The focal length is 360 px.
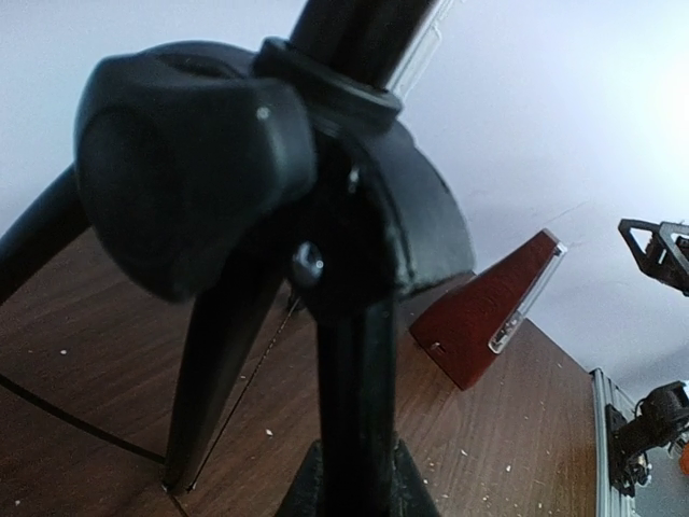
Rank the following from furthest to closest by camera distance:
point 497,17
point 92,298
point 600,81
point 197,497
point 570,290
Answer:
1. point 570,290
2. point 497,17
3. point 600,81
4. point 92,298
5. point 197,497

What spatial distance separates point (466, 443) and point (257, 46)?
1.678ft

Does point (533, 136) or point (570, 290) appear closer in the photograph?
point (533, 136)

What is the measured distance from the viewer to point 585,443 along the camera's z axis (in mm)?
439

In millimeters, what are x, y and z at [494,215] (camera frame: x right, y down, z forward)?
(276, -105, 675)

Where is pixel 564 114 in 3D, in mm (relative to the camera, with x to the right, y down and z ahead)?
(383, -282, 545)

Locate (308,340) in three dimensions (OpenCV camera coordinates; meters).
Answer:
(-0.046, 0.072, 0.357)

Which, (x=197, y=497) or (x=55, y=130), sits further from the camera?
(x=55, y=130)

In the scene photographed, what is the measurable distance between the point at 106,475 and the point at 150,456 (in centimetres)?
3.6

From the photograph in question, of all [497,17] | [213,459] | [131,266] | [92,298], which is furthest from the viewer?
[497,17]

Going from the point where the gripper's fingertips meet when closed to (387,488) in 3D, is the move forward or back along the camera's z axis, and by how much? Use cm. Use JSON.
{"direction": "back", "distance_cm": 3.7}

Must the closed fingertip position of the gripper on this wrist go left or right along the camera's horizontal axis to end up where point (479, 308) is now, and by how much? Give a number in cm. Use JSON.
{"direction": "right", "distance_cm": 14.0}

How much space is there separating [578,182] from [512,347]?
331 millimetres

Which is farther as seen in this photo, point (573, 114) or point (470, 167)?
point (470, 167)

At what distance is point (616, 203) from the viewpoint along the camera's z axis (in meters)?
0.547

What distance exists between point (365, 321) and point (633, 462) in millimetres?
686

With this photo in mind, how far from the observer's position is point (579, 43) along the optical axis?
1.576 feet

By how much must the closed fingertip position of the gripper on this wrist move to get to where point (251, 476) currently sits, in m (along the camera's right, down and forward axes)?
(-0.077, 0.100, 0.136)

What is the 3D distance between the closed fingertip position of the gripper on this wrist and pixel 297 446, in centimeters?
20.2

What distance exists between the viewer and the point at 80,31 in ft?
0.623

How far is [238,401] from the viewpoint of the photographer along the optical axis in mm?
272

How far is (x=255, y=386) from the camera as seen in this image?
0.290 meters

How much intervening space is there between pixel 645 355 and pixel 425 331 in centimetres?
57.1

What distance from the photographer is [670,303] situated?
0.538m

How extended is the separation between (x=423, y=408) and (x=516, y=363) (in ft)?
0.753

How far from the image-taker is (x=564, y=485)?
0.357 m

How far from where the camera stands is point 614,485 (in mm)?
389
